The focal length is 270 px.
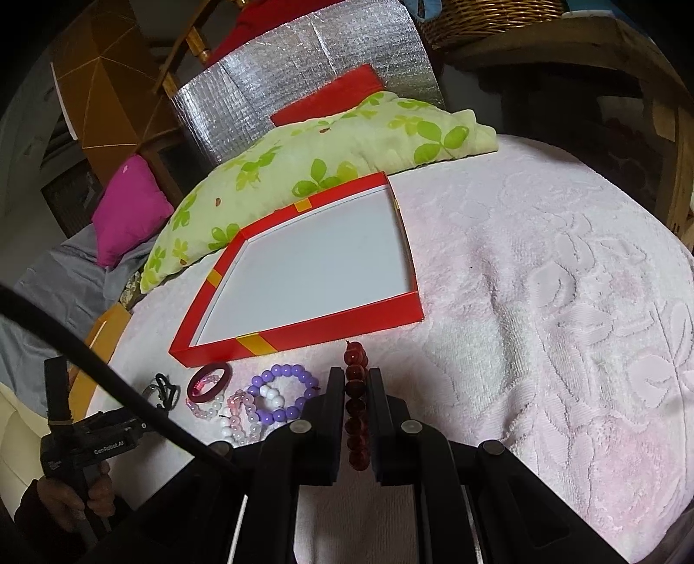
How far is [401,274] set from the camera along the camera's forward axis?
0.233 meters

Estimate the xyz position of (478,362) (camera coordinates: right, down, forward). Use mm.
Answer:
(80, 36, 154)

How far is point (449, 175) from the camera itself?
0.356 m

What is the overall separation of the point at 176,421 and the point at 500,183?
0.488 meters

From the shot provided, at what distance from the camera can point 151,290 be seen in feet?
1.961

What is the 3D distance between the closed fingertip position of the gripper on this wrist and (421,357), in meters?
0.064

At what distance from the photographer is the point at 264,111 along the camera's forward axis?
0.798m

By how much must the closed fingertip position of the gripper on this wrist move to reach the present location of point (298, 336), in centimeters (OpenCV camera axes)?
(-4.3, -1.3, 7.7)

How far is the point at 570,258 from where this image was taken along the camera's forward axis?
17.4 cm

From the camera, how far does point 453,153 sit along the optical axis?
1.247ft

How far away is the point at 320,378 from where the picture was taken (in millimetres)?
192

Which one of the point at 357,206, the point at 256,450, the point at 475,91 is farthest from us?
the point at 475,91

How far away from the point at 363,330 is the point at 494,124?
103.9cm

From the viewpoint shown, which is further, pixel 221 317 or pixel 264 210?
pixel 264 210

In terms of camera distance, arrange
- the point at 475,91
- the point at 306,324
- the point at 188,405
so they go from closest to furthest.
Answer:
the point at 306,324, the point at 188,405, the point at 475,91

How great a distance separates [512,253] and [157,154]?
3.948 ft

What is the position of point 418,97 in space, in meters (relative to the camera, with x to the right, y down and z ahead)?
(0.236, -0.733, 0.708)

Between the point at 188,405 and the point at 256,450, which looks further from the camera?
the point at 188,405

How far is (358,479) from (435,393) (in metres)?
0.070

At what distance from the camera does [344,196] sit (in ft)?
1.273

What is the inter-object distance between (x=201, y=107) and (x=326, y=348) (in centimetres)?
118.2

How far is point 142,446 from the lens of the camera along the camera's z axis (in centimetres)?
21.0

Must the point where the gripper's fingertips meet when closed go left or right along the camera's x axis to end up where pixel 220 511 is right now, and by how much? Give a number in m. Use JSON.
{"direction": "left", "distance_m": 0.034}

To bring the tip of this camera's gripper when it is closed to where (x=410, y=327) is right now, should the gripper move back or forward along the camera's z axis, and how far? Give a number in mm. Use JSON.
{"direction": "forward", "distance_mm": 65}

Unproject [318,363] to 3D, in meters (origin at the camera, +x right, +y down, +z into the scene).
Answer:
(-0.026, 0.045, 0.203)

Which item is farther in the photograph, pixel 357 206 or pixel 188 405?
pixel 357 206

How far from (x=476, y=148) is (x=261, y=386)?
1.565 feet
